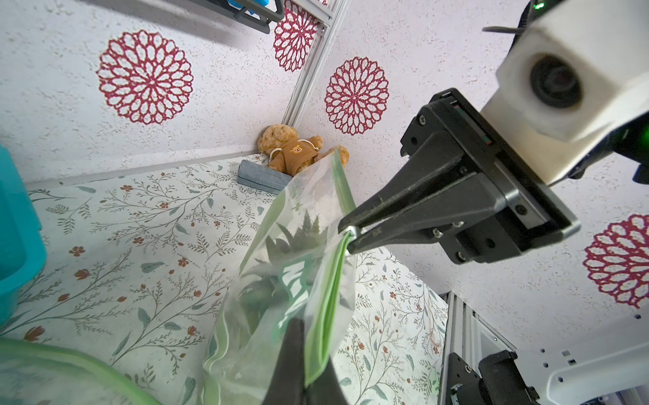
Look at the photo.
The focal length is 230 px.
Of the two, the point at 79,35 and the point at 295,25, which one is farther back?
point at 295,25
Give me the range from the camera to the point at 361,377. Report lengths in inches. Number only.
15.1
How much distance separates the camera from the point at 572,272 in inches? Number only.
20.4
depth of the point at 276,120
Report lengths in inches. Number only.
31.2
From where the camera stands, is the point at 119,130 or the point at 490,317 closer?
point at 119,130
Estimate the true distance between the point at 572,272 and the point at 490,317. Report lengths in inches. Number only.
8.4
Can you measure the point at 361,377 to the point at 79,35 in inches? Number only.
26.1
